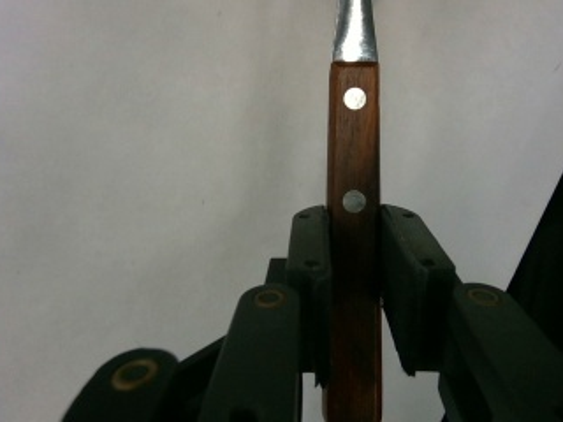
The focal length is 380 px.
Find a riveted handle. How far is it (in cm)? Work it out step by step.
Pixel: (354, 159)
Endpoints: (328, 211), (377, 211)
Size in the image = 377 - 328 = 49 px
Physical size ≈ 1.1 cm
Distance from the camera = focal length * physical size / size in the image = 380 * 1.1 / 49 = 8.5 cm
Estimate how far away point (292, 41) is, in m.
0.138
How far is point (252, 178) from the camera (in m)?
0.135
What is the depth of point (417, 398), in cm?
14.3
